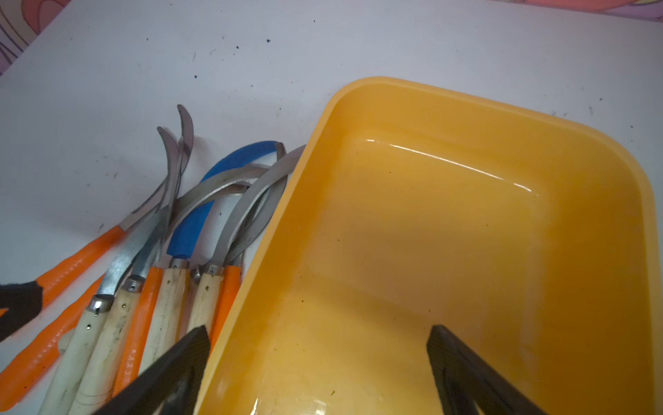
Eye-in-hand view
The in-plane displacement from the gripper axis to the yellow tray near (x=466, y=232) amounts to 0.144 m to the right and 0.037 m down.
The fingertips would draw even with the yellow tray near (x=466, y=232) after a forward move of 0.135 m.
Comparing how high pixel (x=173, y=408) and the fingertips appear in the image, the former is lower.
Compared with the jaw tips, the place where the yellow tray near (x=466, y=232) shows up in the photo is higher.
